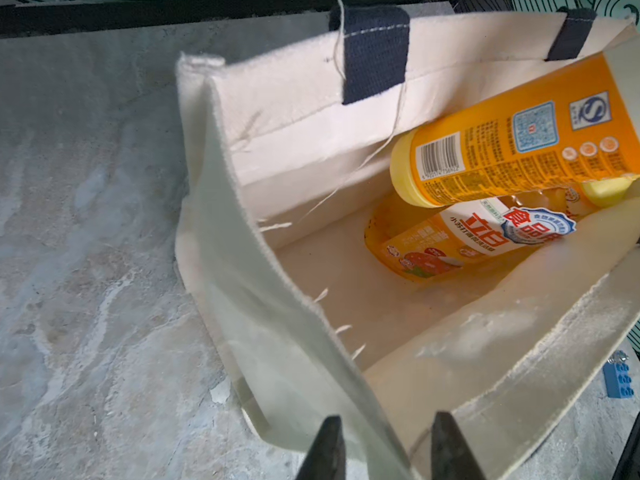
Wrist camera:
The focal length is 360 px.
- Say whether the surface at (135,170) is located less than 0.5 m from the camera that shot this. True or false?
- true
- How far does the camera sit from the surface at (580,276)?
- The surface at (580,276) sits about 19.8 cm away.
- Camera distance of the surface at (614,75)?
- 12.4 cm or so.
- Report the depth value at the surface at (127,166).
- I'd say 33.0 cm.
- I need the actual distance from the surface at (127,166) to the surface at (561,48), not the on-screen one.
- Best guess: 35.0 cm.
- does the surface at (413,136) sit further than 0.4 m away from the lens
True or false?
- false
